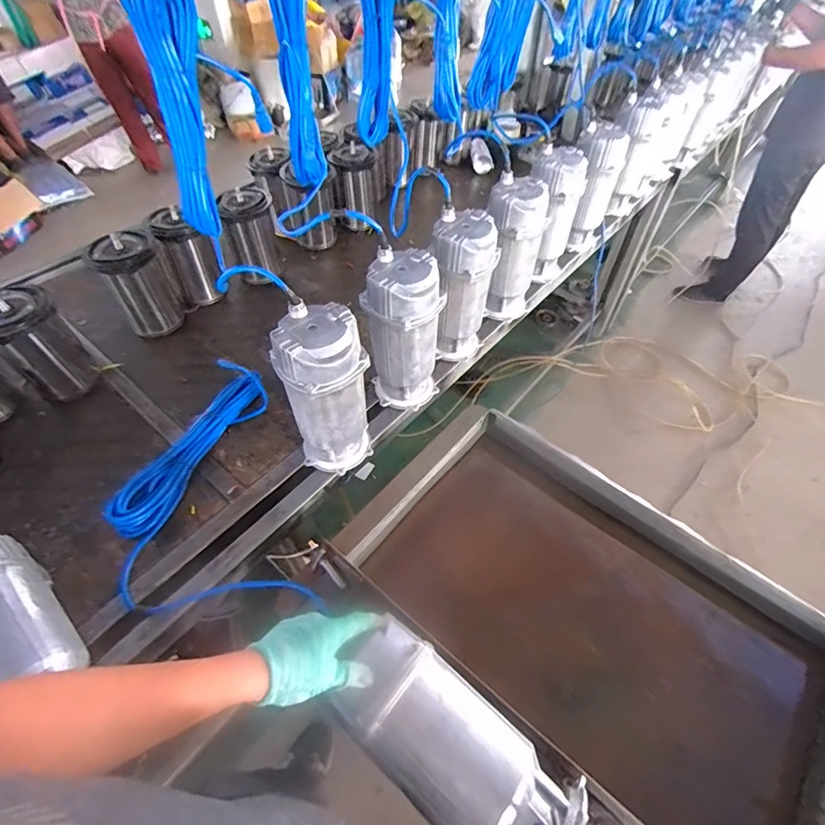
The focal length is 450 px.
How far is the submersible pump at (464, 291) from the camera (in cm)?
93.8
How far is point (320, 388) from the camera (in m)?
0.70
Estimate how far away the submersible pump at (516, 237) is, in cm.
103.2
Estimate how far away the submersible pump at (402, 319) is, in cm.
84.9
